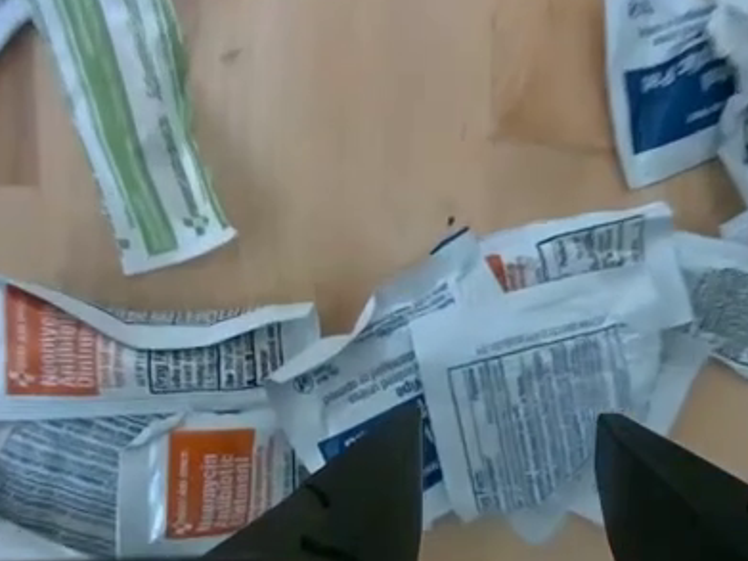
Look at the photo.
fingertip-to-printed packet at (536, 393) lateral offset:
Right by 0.2 inches
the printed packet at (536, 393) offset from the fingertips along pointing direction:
0.6 inches
